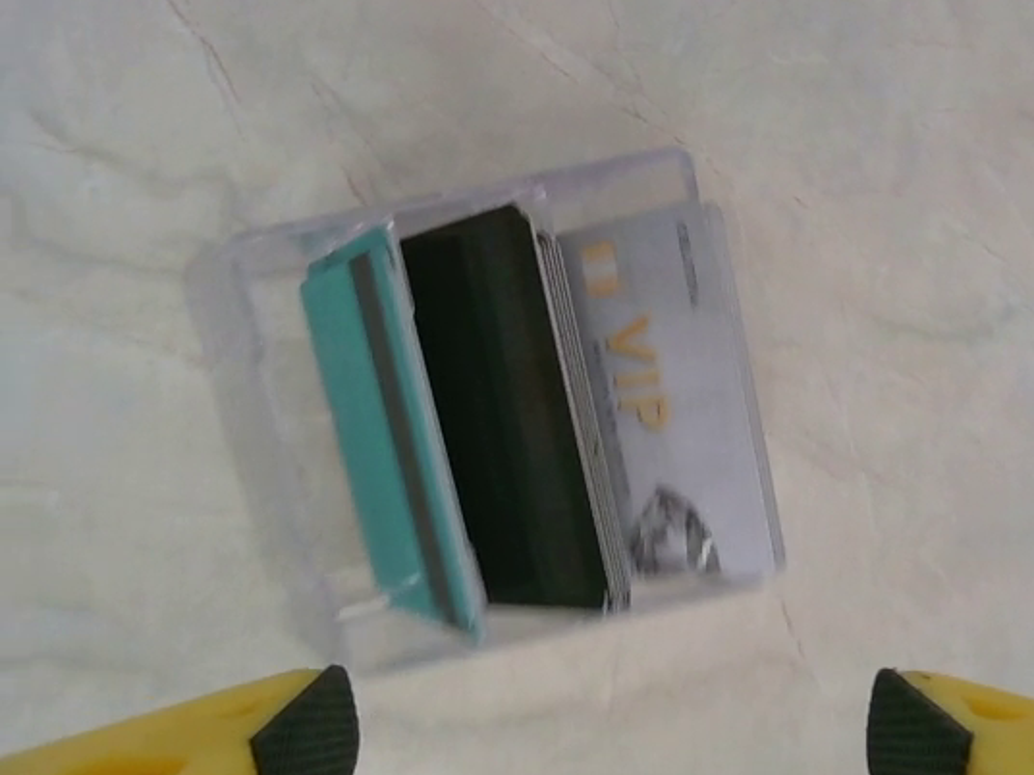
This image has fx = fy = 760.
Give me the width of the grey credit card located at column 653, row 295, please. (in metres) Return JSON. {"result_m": 0.035}
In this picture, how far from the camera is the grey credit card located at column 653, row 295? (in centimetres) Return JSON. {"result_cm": 17.0}
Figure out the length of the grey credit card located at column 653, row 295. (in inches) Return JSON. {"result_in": 3.3}
